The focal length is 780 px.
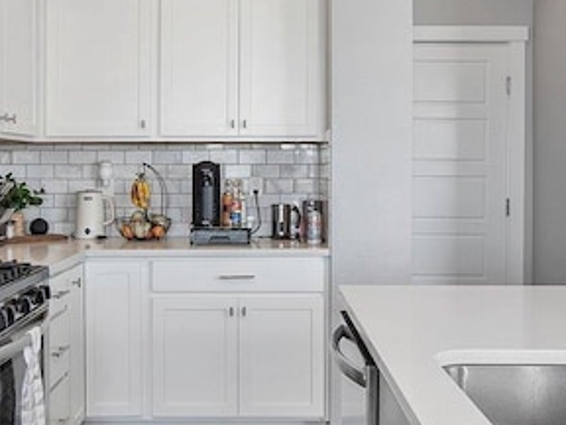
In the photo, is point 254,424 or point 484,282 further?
point 484,282

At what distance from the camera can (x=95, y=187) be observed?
14.0 ft

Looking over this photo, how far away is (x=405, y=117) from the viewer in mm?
3544

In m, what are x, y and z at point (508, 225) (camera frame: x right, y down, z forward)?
(1.38, 0.07, 4.81)

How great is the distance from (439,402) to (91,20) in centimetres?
319

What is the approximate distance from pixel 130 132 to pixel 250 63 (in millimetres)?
695

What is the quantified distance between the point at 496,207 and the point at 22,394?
3.23 metres

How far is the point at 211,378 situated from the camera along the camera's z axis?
12.0 feet

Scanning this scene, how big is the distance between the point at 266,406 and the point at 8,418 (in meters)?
1.51

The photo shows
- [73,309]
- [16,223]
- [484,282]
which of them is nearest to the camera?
[73,309]

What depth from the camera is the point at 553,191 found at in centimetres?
441

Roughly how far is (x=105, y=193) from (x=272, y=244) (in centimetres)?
100

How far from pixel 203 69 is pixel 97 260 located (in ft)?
3.51

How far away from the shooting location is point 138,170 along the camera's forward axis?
427 centimetres

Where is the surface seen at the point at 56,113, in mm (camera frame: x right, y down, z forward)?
(-1140, -500, 3909)

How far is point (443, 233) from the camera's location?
16.0 ft

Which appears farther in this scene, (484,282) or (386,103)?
(484,282)

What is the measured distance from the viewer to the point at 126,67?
12.8 feet

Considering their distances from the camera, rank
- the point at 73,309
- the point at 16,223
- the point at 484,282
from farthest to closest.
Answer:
the point at 484,282, the point at 16,223, the point at 73,309

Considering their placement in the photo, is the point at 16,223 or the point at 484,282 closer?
the point at 16,223

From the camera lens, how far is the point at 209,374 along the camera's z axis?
3658 mm

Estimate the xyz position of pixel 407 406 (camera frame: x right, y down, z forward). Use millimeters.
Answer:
(188, 290, 1197)

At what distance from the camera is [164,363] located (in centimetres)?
365
